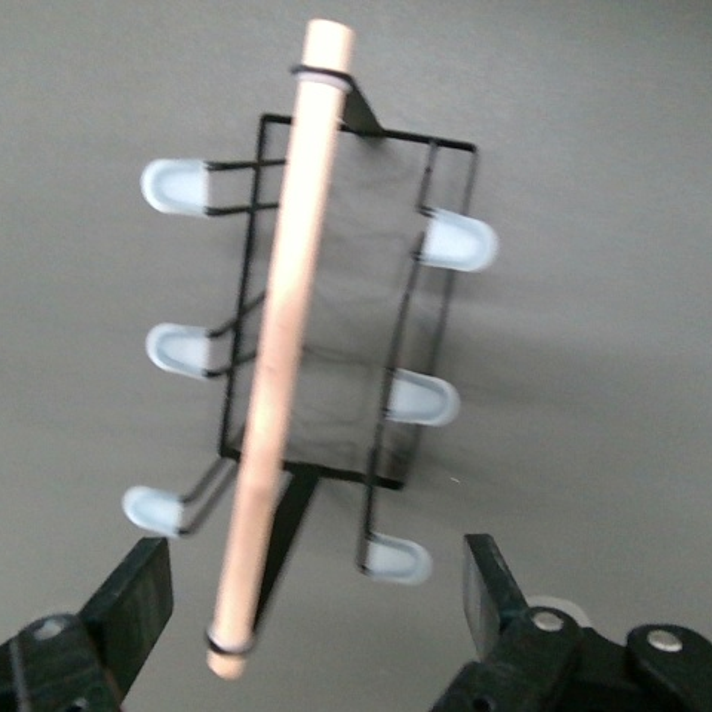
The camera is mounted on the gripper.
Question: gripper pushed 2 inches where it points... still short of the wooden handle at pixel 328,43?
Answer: No.

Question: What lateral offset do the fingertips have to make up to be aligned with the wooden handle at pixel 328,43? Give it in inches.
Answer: right: 0.1

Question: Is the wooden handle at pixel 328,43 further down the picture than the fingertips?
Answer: No.

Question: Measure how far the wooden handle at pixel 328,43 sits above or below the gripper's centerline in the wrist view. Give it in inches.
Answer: up: 6.2

